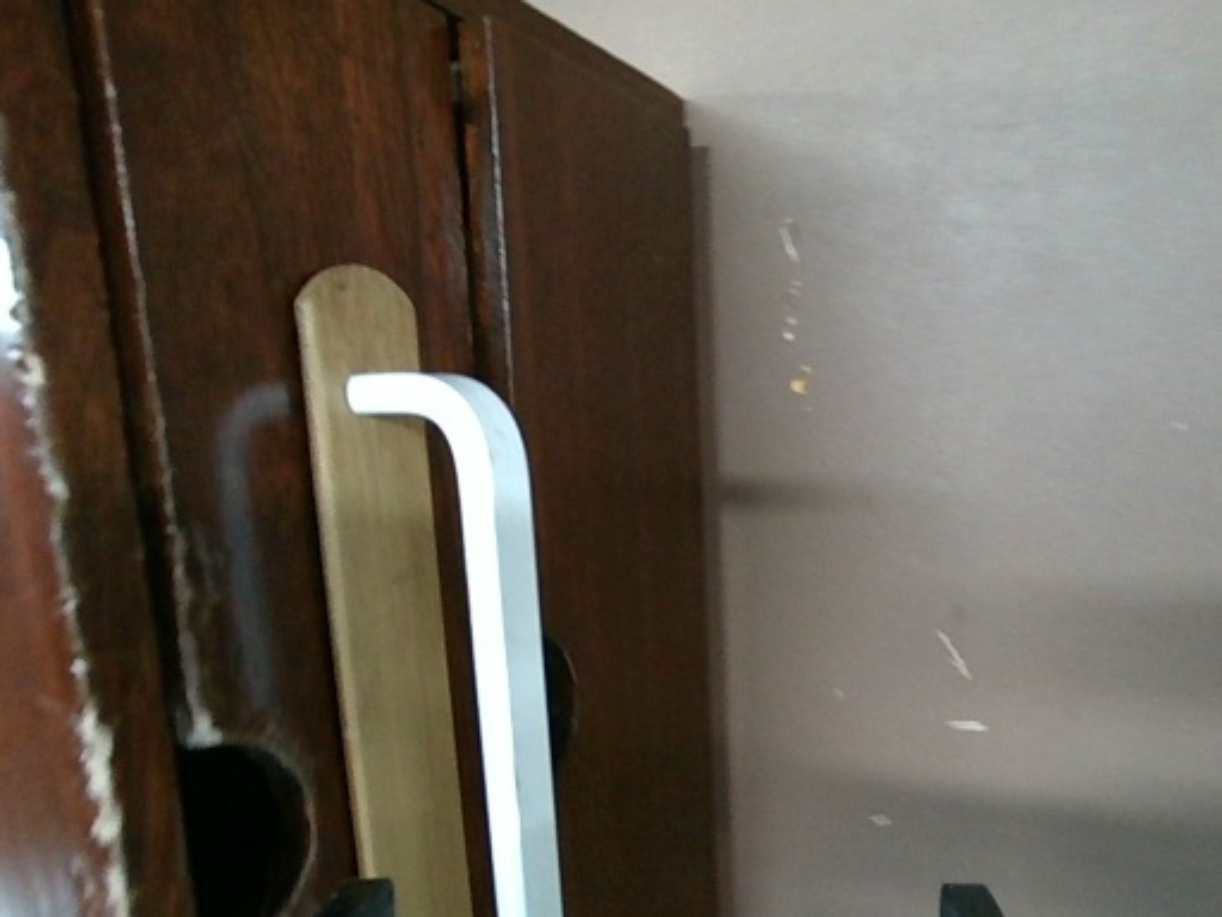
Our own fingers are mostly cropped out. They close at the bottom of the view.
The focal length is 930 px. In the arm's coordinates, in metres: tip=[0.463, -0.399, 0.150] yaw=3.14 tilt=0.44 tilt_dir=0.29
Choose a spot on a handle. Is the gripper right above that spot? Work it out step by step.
Handle: at (478, 426)
Going straight down, the gripper lands at: (893, 646)
Offset right in the image: about -0.037 m
Offset up in the image: about 0.084 m
Image right, in the arm's axes = (cos(yaw), sin(yaw)) = (cos(3.14), sin(3.14)) = (-1.000, 0.002)
Image up, in the arm's axes = (-sin(yaw), cos(yaw)) = (-0.002, -1.000)
Move = offset right * image right + offset up * image up = -0.037 * (-1.000, 0.002) + 0.084 * (-0.002, -1.000) = (0.037, -0.084) m
Goal = tip + move = (0.463, -0.399) + (0.037, -0.084) = (0.500, -0.483) m
Length of the move = sqrt(0.037^2 + (-0.084)^2) = 0.092 m
Lined up (within 0.02 m)? 0.092 >= 0.02, so no
